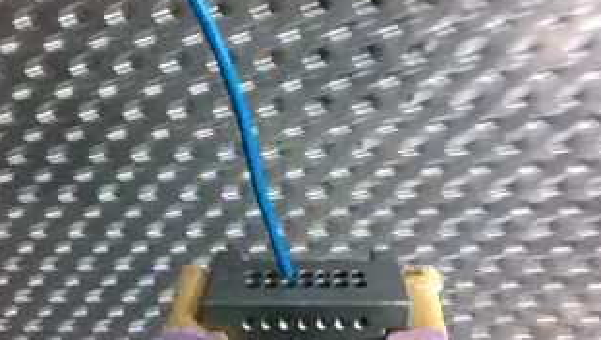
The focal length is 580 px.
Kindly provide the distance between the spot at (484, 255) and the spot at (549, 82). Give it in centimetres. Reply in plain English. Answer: I'd say 8 cm.
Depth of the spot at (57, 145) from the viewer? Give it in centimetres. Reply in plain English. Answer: Maybe 28 cm.
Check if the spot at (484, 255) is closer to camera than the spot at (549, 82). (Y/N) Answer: N
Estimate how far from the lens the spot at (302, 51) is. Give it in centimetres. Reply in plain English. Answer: 23 cm from the camera.
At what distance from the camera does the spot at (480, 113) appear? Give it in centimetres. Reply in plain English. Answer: I'd estimate 23 cm.
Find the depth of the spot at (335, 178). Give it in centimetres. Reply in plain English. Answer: The spot at (335, 178) sits about 25 cm away.
